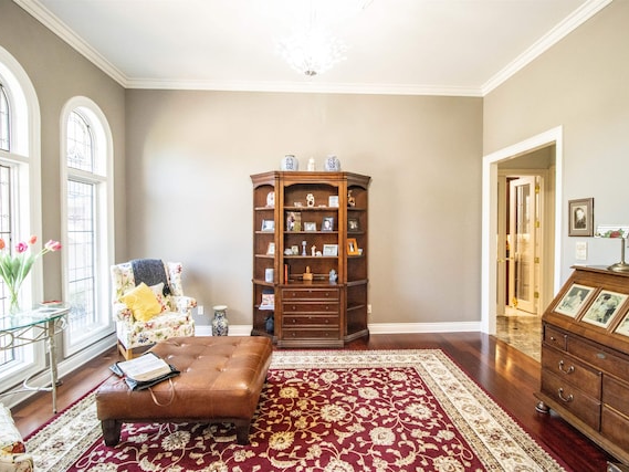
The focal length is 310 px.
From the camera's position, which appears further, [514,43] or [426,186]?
[426,186]

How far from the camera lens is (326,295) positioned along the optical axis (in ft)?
12.4

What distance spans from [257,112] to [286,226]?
1.58 metres

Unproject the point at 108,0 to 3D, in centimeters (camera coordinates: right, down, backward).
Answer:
(-175, -201, -268)

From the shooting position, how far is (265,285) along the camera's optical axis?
4068 millimetres

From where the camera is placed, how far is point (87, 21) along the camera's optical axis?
2976 mm

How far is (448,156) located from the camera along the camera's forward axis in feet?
13.9

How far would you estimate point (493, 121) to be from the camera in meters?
4.01

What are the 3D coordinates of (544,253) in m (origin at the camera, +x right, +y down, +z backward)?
(3.82, 0.30, -5.07)

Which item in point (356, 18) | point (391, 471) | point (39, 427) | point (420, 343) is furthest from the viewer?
point (420, 343)

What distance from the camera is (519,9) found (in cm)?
268

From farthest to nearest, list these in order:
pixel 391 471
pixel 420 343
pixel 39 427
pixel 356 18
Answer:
1. pixel 420 343
2. pixel 356 18
3. pixel 39 427
4. pixel 391 471

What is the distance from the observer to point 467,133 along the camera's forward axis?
4236 mm

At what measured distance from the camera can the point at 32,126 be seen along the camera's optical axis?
9.09ft

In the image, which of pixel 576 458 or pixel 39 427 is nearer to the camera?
pixel 576 458

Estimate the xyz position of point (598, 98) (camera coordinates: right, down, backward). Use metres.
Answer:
(2.33, -1.12, -2.49)

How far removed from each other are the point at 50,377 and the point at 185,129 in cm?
307

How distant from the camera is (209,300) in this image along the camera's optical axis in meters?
4.19

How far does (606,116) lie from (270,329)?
155 inches

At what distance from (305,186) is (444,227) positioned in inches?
78.9

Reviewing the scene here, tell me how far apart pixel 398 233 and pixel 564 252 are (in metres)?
1.83

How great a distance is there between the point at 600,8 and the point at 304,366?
162 inches

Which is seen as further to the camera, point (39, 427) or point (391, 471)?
point (39, 427)
